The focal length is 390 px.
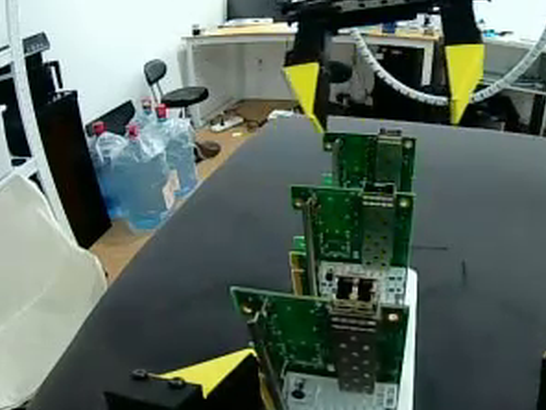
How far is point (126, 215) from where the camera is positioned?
1.92m

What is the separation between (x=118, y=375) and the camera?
0.937ft

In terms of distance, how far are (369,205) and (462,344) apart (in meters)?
0.17

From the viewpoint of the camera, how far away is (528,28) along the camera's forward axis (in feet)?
7.07

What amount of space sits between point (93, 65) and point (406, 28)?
6.457 ft

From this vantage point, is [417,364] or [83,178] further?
[83,178]

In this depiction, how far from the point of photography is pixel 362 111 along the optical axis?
2.71 metres

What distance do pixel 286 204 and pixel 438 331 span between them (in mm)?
250

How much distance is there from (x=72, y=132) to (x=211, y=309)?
1650mm

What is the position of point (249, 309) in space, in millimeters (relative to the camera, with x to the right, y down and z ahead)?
(-10, 38, 142)

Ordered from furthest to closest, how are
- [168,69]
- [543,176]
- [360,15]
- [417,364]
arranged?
[168,69] → [543,176] → [417,364] → [360,15]

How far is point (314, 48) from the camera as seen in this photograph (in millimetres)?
231

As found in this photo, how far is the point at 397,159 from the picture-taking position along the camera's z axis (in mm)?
248

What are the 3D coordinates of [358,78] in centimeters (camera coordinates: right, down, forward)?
(60.5, -95.3, 276.3)

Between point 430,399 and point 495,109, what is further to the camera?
point 495,109

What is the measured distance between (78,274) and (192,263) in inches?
27.40

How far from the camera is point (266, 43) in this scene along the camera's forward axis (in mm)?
3178

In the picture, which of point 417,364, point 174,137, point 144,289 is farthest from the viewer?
point 174,137

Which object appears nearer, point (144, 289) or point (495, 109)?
point (144, 289)

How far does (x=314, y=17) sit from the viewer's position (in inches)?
9.27

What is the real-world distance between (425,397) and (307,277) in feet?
0.41

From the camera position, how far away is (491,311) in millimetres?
284

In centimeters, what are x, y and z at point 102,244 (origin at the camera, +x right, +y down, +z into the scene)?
(-88.5, 18.5, 183.8)
